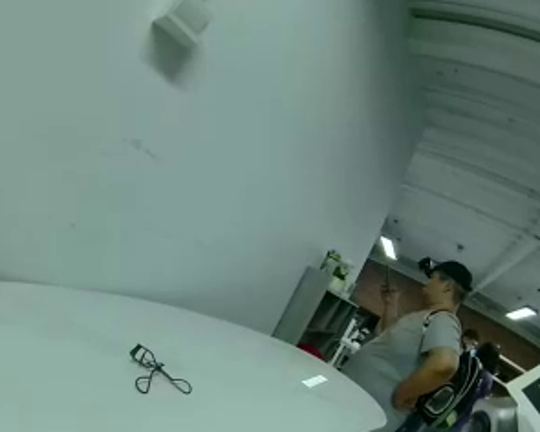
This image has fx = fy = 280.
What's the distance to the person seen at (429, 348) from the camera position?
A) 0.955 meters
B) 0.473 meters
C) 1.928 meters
A) 0.955 meters
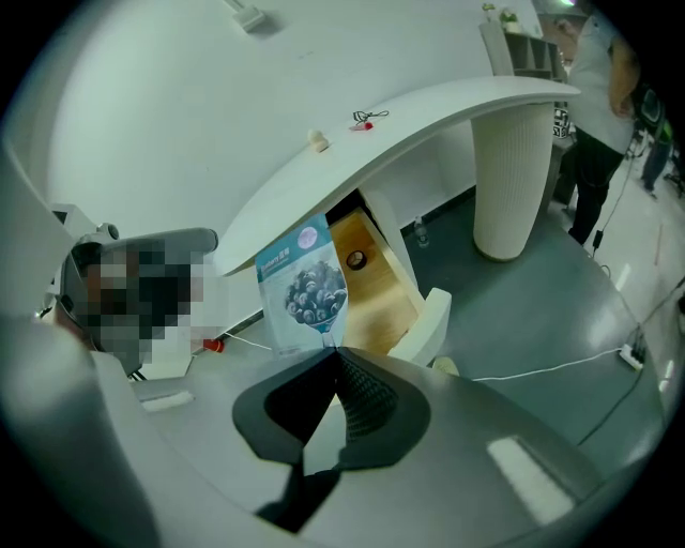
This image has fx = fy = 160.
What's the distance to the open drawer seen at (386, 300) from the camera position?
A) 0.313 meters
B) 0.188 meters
A) 0.313 meters
